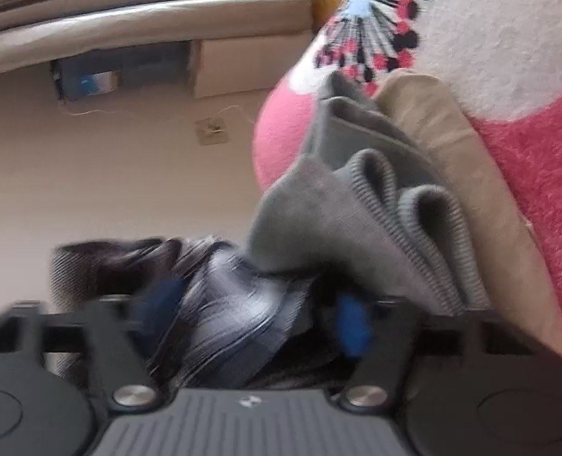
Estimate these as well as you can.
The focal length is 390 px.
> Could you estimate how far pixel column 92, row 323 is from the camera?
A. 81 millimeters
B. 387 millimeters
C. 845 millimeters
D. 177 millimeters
A
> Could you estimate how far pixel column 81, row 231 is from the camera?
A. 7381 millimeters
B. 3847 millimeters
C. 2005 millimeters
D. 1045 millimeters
D
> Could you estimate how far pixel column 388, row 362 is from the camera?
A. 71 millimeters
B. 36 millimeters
A
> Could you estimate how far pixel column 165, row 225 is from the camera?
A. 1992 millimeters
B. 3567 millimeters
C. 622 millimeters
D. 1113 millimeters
D
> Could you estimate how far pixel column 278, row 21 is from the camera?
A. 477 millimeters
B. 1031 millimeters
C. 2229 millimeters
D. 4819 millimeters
B
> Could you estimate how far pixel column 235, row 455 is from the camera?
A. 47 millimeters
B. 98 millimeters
A
